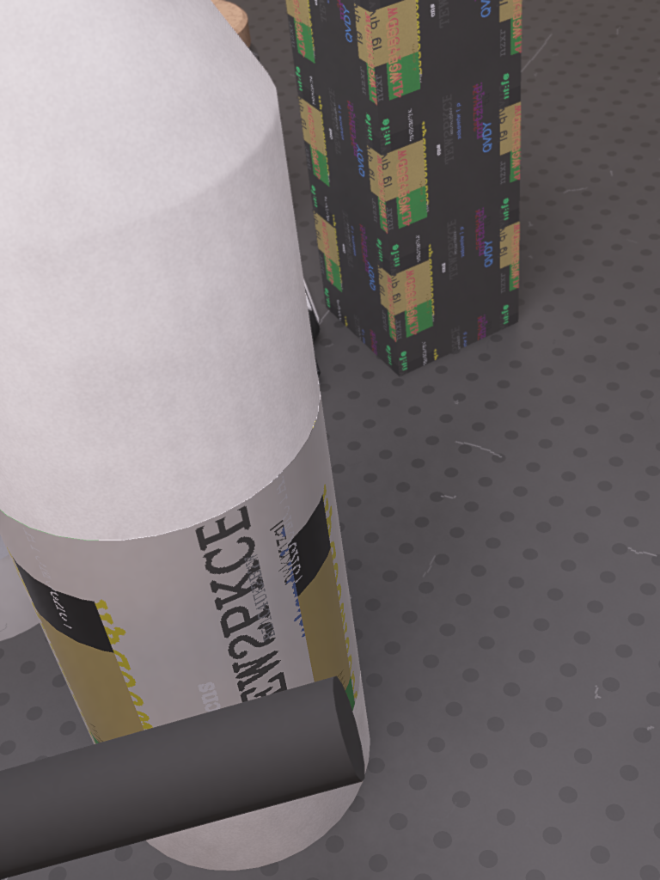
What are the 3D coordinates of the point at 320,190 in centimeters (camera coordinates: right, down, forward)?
(-0.5, -11.4, 51.4)

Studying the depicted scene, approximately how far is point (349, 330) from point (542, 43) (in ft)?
1.093

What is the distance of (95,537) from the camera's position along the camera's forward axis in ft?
0.821

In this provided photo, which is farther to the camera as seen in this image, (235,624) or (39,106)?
(235,624)

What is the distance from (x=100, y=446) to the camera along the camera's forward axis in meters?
0.231

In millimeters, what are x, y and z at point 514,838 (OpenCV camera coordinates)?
(58, 125, 353)

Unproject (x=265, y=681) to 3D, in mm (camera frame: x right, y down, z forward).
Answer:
(-17, 64, 297)

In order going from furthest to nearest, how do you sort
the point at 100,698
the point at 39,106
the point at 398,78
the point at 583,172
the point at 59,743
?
the point at 583,172 → the point at 398,78 → the point at 59,743 → the point at 100,698 → the point at 39,106

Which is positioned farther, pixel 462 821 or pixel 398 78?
pixel 398 78

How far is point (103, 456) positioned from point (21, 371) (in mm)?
26

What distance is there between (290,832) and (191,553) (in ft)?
0.437

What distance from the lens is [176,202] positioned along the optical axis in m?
0.203

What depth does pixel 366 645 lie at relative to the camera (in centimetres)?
41.3

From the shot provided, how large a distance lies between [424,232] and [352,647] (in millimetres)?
210

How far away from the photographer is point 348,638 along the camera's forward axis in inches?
13.00

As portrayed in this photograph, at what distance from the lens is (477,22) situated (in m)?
0.434

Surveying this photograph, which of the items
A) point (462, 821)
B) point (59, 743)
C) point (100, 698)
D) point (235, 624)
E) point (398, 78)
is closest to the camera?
point (235, 624)

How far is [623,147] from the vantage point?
65.5cm

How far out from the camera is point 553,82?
0.724m

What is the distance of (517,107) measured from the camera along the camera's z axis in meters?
0.468

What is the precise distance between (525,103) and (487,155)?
0.257 m
